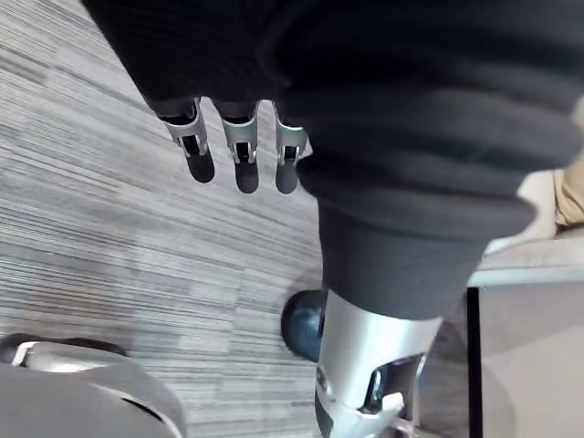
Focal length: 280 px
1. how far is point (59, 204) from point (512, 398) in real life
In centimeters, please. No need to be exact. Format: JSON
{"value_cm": 146}
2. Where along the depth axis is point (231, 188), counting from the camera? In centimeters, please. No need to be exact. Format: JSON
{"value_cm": 63}
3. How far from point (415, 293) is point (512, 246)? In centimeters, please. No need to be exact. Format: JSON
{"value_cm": 88}
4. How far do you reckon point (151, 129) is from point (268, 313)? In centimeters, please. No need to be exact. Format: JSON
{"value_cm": 47}
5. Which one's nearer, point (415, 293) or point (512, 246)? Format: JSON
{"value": "point (415, 293)"}
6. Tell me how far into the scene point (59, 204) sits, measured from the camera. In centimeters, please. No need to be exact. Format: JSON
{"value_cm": 46}
